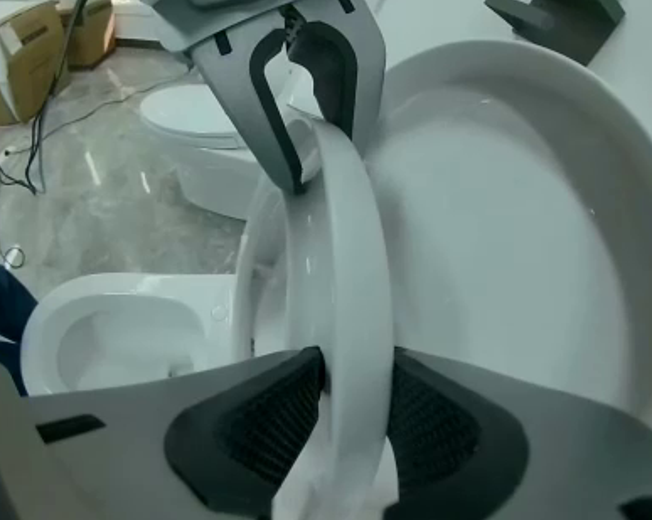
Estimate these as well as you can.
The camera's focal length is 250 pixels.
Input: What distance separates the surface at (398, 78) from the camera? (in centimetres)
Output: 15.5
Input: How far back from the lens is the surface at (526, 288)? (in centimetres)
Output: 11.3
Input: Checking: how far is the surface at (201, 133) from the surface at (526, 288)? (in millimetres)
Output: 895
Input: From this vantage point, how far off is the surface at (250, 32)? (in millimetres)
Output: 95
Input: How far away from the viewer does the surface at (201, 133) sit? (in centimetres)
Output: 71.7
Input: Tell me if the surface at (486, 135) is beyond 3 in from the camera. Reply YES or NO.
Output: YES
